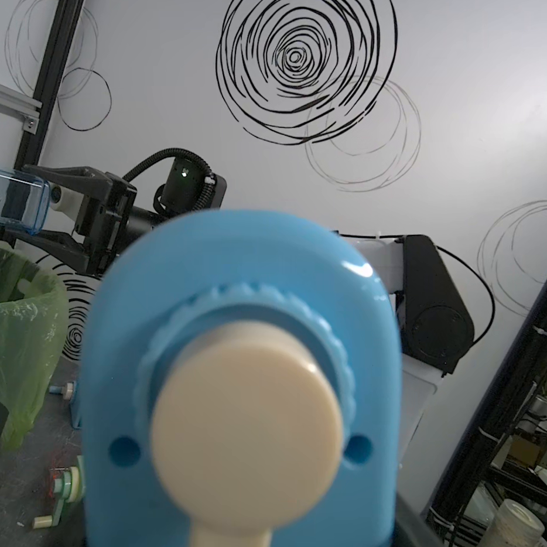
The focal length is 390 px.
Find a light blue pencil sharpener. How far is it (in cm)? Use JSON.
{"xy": [238, 384], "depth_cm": 5.5}
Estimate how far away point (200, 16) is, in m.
0.74
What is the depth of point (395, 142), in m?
0.70
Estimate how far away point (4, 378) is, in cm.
38.8
